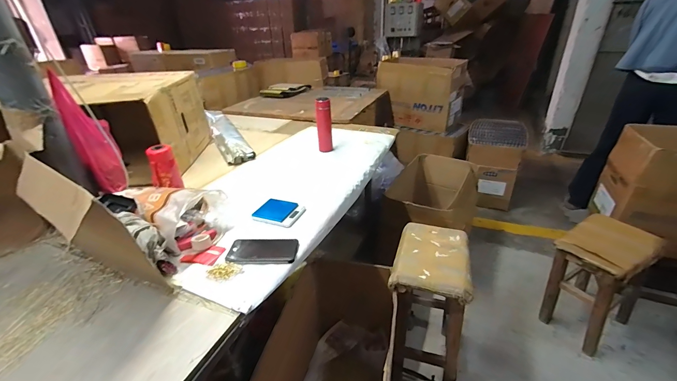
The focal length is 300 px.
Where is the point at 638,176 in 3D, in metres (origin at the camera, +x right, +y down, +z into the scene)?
(1.285, -0.063, 1.279)

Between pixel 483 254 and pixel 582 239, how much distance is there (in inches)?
30.47

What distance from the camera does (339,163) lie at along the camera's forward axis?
47.98 inches

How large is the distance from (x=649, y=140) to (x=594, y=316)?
0.796m

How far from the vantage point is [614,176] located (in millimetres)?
1469

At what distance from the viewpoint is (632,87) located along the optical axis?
187.9 cm

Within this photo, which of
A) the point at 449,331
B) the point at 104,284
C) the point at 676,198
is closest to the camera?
the point at 104,284

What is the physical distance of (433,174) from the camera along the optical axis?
1944 millimetres

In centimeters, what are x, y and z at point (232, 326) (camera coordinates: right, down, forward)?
(-19.7, 25.1, 56.1)

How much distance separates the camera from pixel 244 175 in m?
1.138

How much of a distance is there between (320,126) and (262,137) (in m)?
0.408

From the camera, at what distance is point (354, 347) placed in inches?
49.98

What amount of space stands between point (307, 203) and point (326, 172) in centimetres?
24.4

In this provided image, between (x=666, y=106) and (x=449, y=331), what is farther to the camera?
(x=666, y=106)

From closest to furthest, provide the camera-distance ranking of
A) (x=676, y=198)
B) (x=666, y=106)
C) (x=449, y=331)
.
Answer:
(x=449, y=331) < (x=676, y=198) < (x=666, y=106)

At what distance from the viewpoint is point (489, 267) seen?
1.857 metres

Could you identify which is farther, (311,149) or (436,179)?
(436,179)

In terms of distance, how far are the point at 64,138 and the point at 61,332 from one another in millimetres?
467

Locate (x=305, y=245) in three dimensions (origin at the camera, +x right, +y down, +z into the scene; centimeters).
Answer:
(-8.3, 13.6, 75.8)

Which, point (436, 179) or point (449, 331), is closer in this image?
point (449, 331)

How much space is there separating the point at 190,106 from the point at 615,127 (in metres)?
2.611

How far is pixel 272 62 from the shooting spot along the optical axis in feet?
8.482

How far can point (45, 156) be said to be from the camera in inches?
28.29
